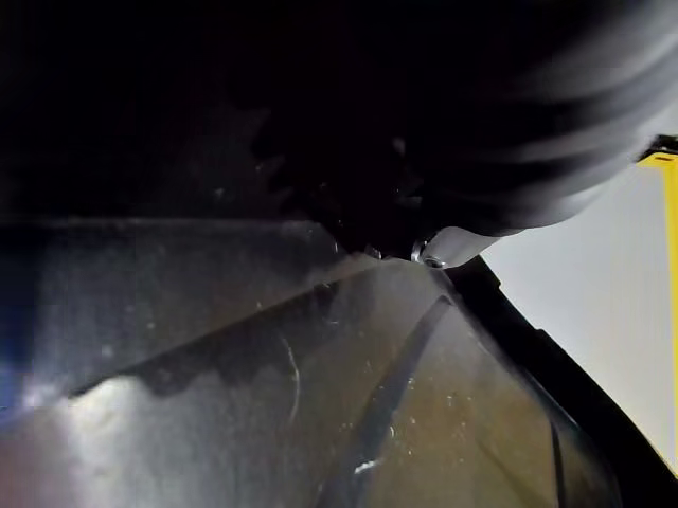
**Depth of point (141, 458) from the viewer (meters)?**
The depth is 0.049m.

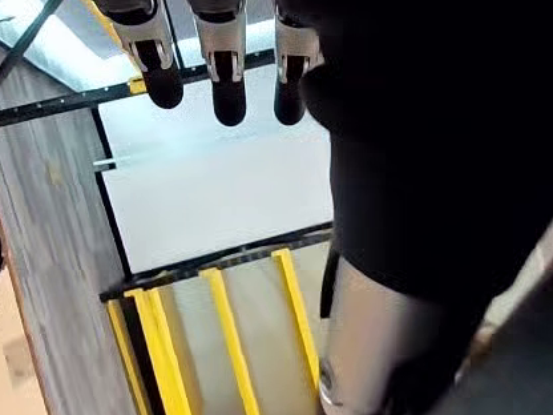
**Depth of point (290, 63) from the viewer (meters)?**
The depth is 0.136m.

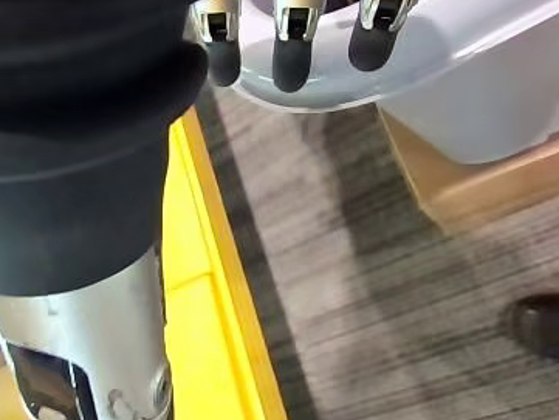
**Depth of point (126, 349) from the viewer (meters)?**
The depth is 0.077m.

